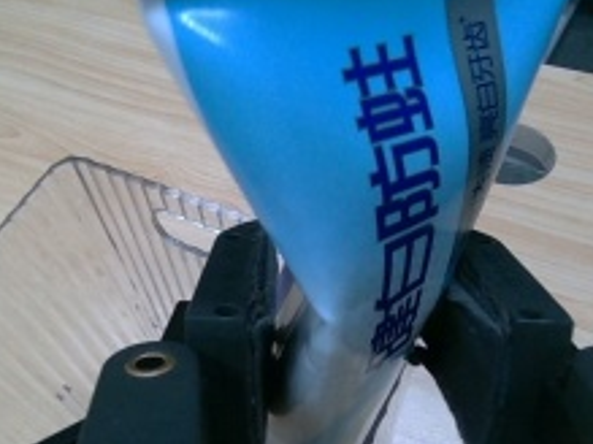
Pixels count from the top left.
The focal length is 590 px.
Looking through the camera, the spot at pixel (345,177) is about 6.2cm away.
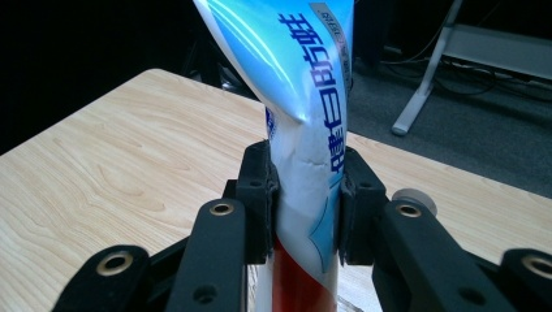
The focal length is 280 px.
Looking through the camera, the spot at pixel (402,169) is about 36.5cm away.
